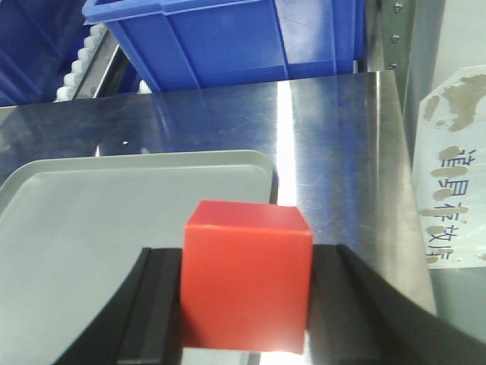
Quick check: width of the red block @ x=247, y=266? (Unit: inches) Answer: approx. 1.3 inches
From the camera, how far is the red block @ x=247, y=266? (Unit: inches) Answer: approx. 3.9 inches
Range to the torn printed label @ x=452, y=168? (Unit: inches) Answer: approx. 33.2 inches
